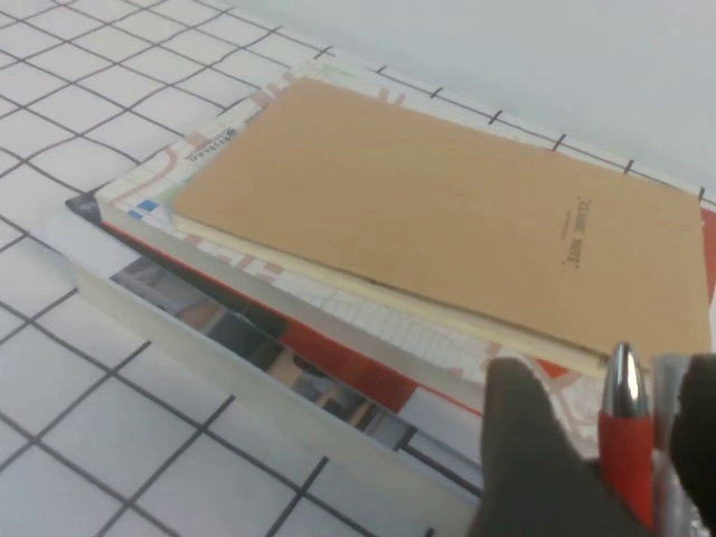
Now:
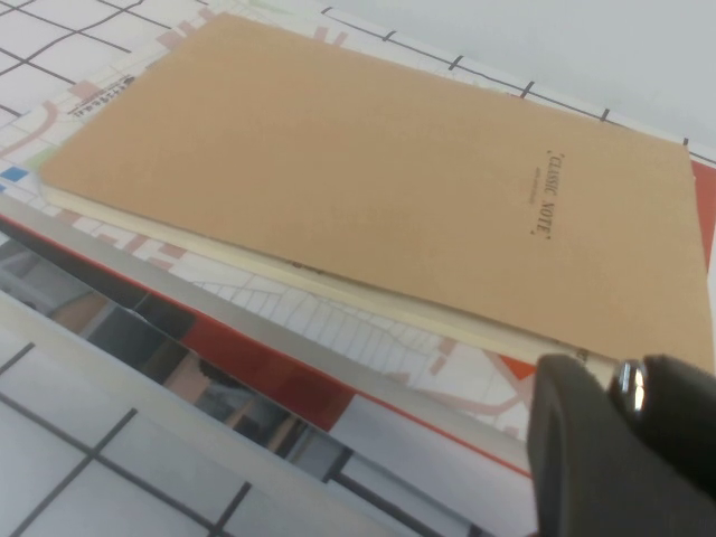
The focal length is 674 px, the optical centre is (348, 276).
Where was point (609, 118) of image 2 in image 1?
[633, 168]
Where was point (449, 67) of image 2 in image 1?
[489, 121]
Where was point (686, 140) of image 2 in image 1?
[702, 189]
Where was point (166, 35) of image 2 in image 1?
[256, 94]
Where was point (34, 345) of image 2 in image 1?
[151, 342]
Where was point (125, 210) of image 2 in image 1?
[238, 235]
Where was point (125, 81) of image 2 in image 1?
[228, 132]
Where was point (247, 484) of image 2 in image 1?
[325, 458]
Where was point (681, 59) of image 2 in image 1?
[698, 119]
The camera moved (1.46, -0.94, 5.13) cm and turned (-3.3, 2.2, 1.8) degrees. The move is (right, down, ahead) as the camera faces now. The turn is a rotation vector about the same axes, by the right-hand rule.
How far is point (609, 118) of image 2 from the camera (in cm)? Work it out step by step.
In image 1: (633, 168)
Lens distortion: small
Corrected for the turn = (633, 168) rotated by (3.3, -2.2, -1.8) degrees = (602, 121)
Parallax in x = 602 - 609 = -7 px, too small to triangulate
Depth by eye ~ 40.1 cm
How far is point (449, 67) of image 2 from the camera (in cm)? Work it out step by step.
In image 1: (489, 121)
Lens distortion: small
Corrected for the turn = (489, 121) rotated by (3.3, -2.2, -1.8) degrees = (459, 77)
Parallax in x = 459 - 449 = 10 px
Pixels from centre = 459 - 348 = 111 px
Depth = (focal length * move right - pixels from centre * move ahead) / parallax = (674 * 1.46 - 111 * 5.13) / 10 = (984.04 - 569.43) / 10 = 414.61 / 10 = 41.5 cm
